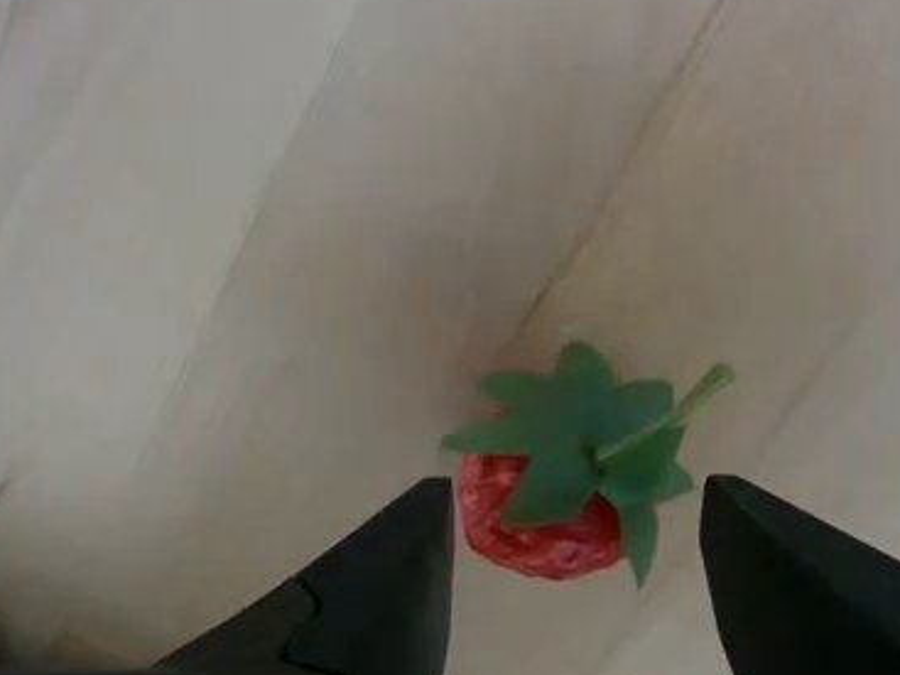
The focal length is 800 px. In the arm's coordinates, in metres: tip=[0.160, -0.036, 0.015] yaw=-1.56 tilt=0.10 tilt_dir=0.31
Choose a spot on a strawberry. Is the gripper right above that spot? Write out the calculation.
Strawberry: pixel (548, 494)
Where the gripper would land: (559, 501)
Error right in the image: about -0.002 m
Error up in the image: about 0.000 m
Image right, in the arm's axes = (cos(yaw), sin(yaw)) = (cos(-1.56), sin(-1.56)) = (0.011, -1.000)
Image up, in the arm's axes = (-sin(yaw), cos(yaw)) = (1.000, 0.011)
Move = error right * image right + error up * image up = -0.002 * (0.011, -1.000) + 0.000 * (1.000, 0.011) = (0.000, 0.002) m
New position = tip + move = (0.160, -0.036) + (0.000, 0.002) = (0.160, -0.034) m
Length of the move = sqrt(0.000^2 + 0.002^2) = 0.002 m
Lined up (within 0.02 m)? 0.002 < 0.02, so yes
